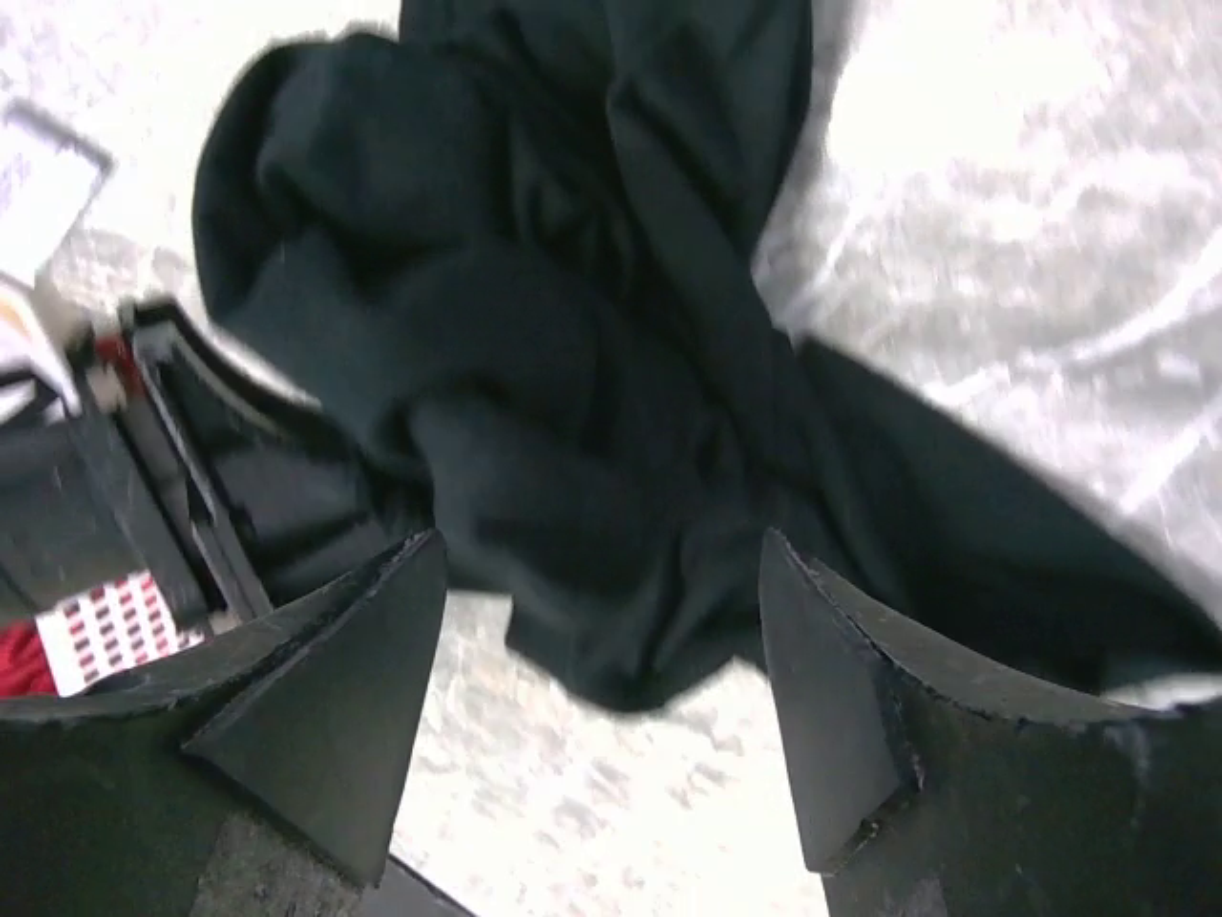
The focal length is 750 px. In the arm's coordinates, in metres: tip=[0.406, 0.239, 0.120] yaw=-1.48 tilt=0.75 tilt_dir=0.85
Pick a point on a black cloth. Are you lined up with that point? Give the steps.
Black cloth: at (482, 224)
Going straight down, the gripper lands at: (755, 443)
Error right in the picture ≈ -0.053 m
Error up in the picture ≈ 0.058 m
Picture right, in the arm's axes = (cos(yaw), sin(yaw)) = (cos(-1.48), sin(-1.48)) = (0.091, -0.996)
Picture up, in the arm's axes = (-sin(yaw), cos(yaw)) = (0.996, 0.091)
Move = error right * picture right + error up * picture up = -0.053 * (0.091, -0.996) + 0.058 * (0.996, 0.091) = (0.053, 0.058) m
New position = tip + move = (0.406, 0.239) + (0.053, 0.058) = (0.459, 0.297) m
Length of the move = sqrt(0.053^2 + 0.058^2) = 0.079 m
Lined up (within 0.02 m)? 0.079 >= 0.02, so no
